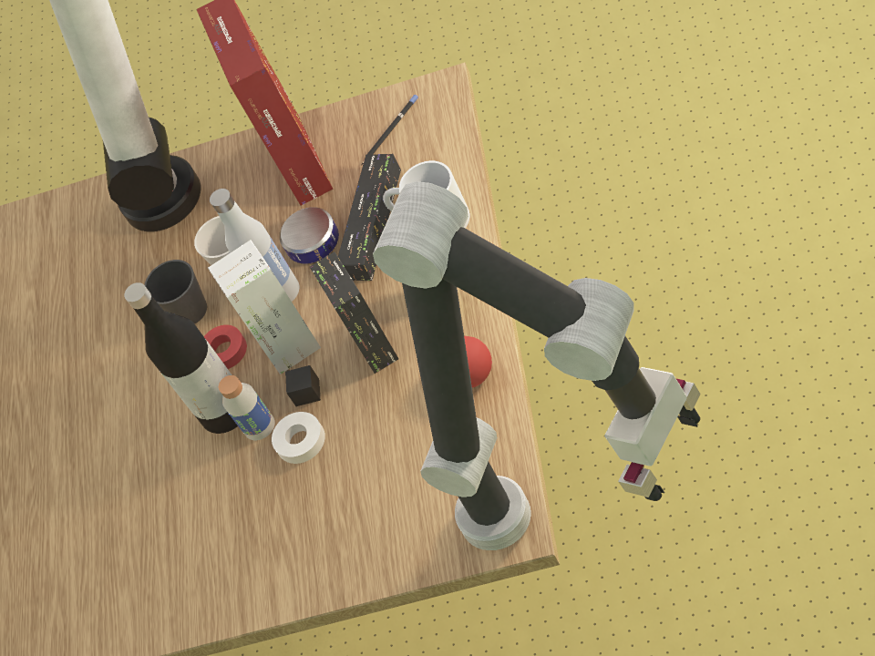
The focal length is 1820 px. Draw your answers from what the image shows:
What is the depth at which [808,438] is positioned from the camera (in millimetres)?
3048

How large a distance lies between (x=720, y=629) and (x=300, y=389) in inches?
33.33

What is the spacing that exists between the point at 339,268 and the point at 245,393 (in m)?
0.215

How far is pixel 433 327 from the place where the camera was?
190.1cm

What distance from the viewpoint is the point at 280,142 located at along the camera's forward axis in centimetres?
265.6

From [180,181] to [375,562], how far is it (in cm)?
76.5

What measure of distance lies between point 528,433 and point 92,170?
1804mm

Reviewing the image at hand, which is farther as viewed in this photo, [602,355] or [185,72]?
[185,72]

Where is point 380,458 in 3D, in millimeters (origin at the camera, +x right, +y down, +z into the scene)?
(-77, 177, 2465)

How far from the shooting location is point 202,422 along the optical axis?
255.4cm

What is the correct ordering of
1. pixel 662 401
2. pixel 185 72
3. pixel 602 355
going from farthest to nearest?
pixel 185 72 > pixel 662 401 > pixel 602 355

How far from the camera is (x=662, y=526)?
303.9 centimetres

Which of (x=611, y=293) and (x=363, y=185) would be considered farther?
(x=363, y=185)

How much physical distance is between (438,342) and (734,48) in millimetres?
1833

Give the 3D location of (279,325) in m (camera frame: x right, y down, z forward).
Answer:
(-0.220, -0.003, 2.528)

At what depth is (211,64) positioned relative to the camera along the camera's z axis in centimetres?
400.0

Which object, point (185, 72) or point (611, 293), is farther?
point (185, 72)

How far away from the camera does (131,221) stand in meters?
2.822

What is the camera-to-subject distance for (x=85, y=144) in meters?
3.977

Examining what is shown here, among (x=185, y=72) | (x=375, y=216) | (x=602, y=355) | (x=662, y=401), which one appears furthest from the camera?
(x=185, y=72)

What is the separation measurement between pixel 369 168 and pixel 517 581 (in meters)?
0.789

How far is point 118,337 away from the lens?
8.951 feet

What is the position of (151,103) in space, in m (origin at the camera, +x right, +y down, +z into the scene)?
(-0.627, -0.493, 3.987)
